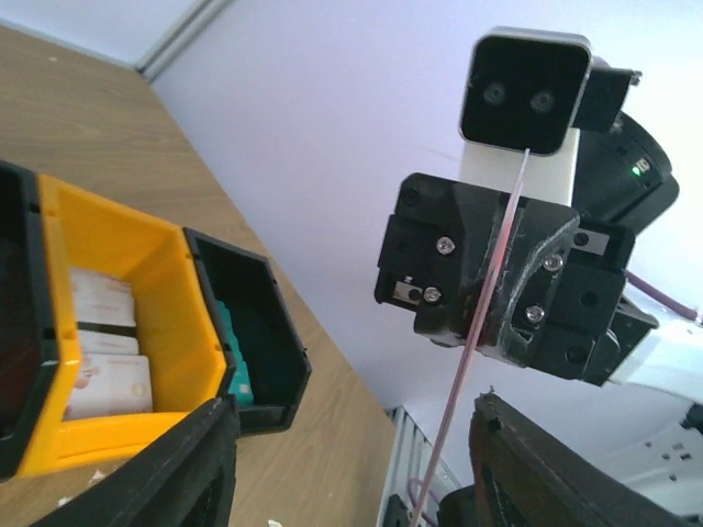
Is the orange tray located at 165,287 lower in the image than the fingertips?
no
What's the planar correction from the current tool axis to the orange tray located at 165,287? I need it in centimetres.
15.7 centimetres left, 9.9 centimetres down
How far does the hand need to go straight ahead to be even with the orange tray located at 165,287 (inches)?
9.8 inches
